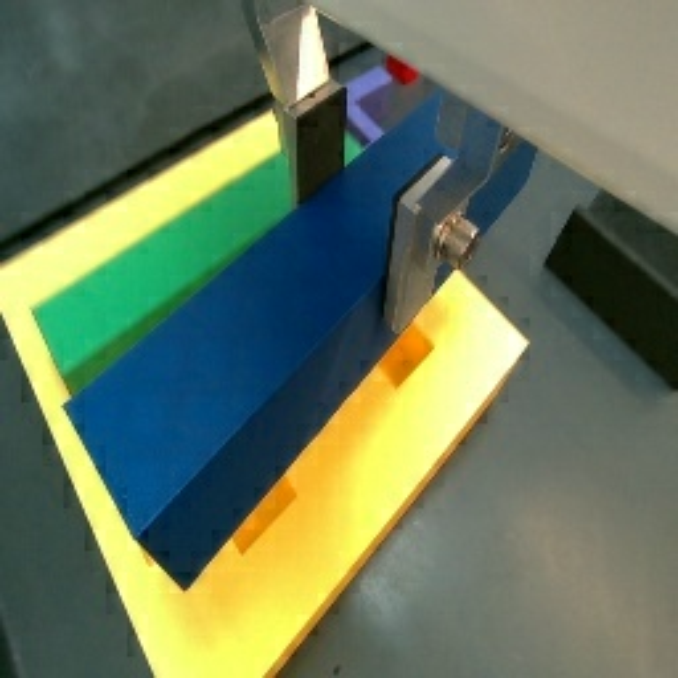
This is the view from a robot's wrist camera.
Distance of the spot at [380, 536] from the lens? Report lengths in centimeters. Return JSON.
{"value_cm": 21.1}
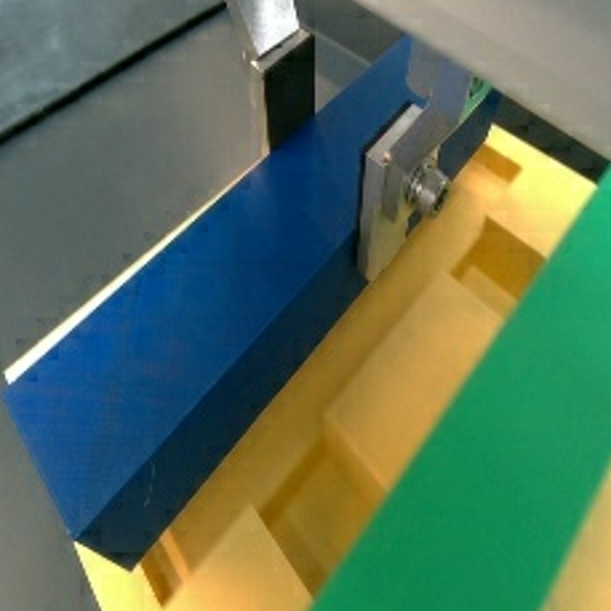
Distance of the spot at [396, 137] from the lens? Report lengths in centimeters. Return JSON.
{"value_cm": 11.8}
